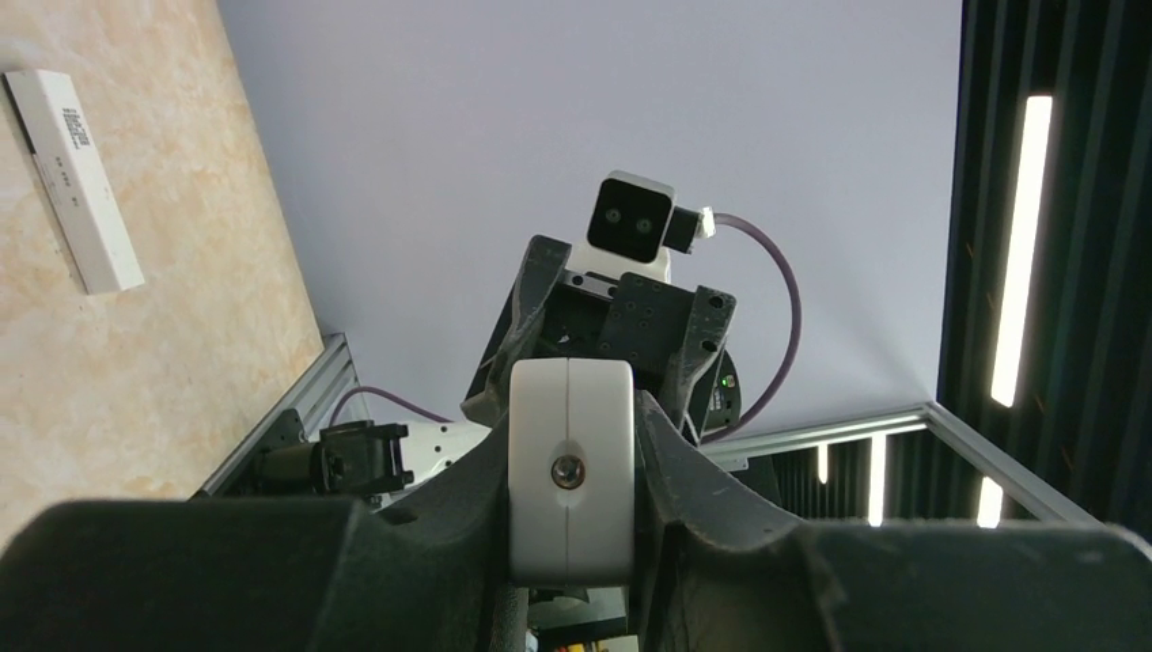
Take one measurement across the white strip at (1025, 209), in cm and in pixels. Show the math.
Real size ≈ 118.7 cm
Endpoints: (1001, 402), (1040, 96)
Size in the image = √((1040 - 1001)² + (402 - 96)²) = 308 px
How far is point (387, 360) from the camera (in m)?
0.903
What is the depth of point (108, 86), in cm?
47.7
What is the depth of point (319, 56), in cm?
74.9
